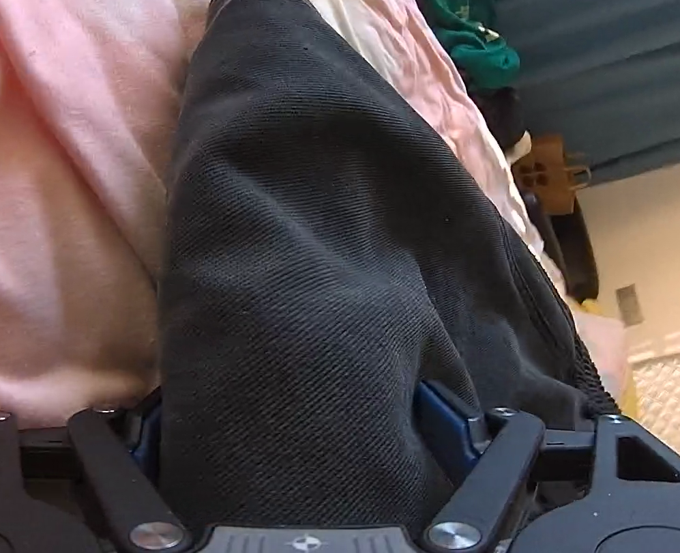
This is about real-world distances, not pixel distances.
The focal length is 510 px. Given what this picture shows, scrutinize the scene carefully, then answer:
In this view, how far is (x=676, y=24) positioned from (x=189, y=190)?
2.144m

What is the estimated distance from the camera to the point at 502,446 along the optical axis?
86 millimetres

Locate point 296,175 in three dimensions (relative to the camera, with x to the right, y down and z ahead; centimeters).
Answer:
(-1.1, -2.6, 12.8)

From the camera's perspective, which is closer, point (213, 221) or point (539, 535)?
point (539, 535)

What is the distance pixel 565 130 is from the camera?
1.995 metres

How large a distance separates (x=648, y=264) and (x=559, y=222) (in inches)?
17.36

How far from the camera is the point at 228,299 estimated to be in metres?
0.103

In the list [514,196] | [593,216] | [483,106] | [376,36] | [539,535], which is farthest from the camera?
[593,216]

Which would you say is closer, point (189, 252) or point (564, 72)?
point (189, 252)

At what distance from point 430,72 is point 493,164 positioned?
0.704ft

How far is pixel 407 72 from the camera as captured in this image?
47.2cm

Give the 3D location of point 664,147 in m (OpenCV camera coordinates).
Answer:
(1.529, -0.585, 1.972)

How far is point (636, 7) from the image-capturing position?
4.810ft

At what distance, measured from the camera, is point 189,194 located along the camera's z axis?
115 millimetres

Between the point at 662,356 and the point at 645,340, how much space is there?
0.441 ft

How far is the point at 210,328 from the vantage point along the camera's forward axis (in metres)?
0.102

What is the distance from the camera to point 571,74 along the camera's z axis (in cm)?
172.1

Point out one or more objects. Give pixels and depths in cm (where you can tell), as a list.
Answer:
- brown box [551,171]: 186.8 cm
- black garment [302,199]
